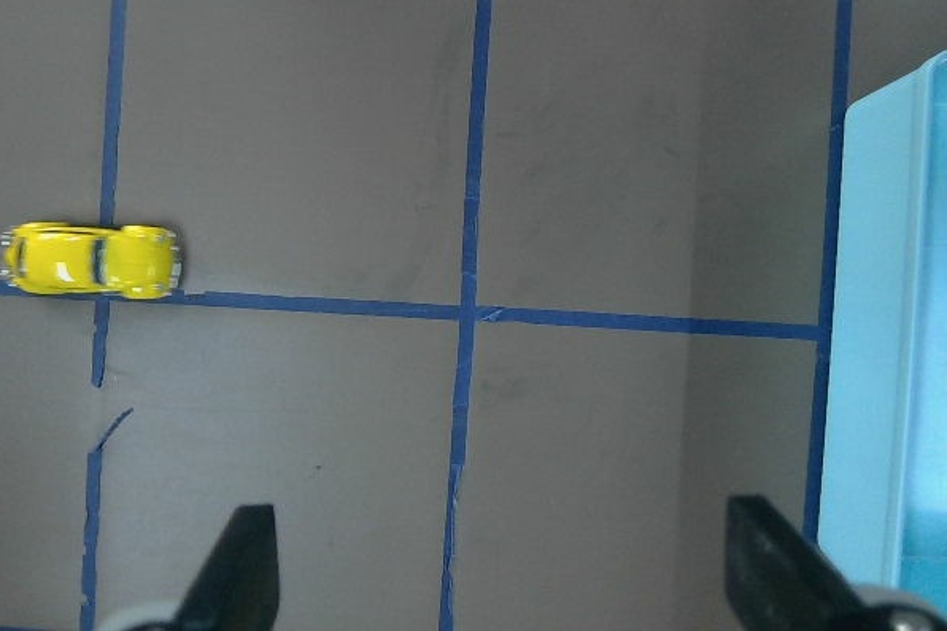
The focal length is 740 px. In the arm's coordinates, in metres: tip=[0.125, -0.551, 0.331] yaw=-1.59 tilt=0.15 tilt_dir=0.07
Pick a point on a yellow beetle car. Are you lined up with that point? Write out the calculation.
Yellow beetle car: at (51, 258)
Spot straight below the gripper: (469, 356)
Offset right in the image ≈ -0.265 m
Offset up in the image ≈ 0.070 m
Image right, in the arm's axes = (cos(yaw), sin(yaw)) = (cos(-1.59), sin(-1.59)) = (-0.019, -1.000)
Image up, in the arm's axes = (-sin(yaw), cos(yaw)) = (1.000, -0.019)
Move = offset right × image right + offset up × image up = -0.265 × (-0.019, -1.000) + 0.070 × (1.000, -0.019) = (0.075, 0.264) m
Target = tip + move = (0.125, -0.551) + (0.075, 0.264) = (0.200, -0.287) m
Length of the move = √(0.075² + 0.264²) = 0.274 m
Lined up (within 0.02 m)? 0.274 ≥ 0.02, so no
